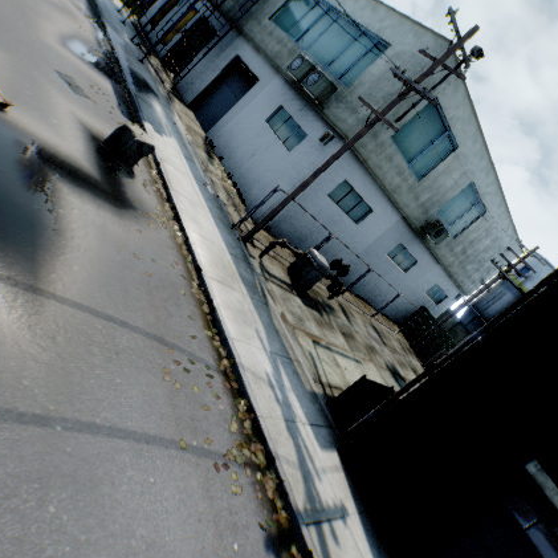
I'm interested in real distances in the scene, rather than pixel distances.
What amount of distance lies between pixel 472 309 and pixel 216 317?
34058 mm

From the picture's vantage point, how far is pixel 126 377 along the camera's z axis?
6.46m

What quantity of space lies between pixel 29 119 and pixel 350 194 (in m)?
12.2

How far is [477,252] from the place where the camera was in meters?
25.9

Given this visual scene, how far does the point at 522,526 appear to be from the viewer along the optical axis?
291 inches

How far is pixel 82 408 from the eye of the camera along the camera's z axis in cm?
555

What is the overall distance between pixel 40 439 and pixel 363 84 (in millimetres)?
15605

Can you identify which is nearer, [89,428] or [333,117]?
[89,428]

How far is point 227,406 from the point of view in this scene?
7.84 metres

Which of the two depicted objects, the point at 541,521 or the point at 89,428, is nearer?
the point at 89,428

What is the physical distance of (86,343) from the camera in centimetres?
632

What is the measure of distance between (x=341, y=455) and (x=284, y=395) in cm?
179

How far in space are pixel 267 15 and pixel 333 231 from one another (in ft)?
41.4

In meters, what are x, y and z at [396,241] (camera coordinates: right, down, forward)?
(6.33, -2.03, 21.89)

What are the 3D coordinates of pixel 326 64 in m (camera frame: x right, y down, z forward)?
(2.15, -9.53, 18.02)

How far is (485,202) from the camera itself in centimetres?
2222

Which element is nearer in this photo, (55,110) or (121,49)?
(55,110)

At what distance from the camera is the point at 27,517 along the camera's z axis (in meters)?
4.32

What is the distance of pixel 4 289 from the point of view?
588cm

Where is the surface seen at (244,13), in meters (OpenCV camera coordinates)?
(-1.76, -14.11, 21.91)

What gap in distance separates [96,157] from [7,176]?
3411 mm

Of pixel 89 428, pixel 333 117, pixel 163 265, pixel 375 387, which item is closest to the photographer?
pixel 89 428

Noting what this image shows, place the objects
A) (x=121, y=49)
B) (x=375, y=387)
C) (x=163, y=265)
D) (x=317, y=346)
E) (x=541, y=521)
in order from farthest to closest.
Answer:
(x=121, y=49) > (x=317, y=346) > (x=375, y=387) > (x=163, y=265) > (x=541, y=521)
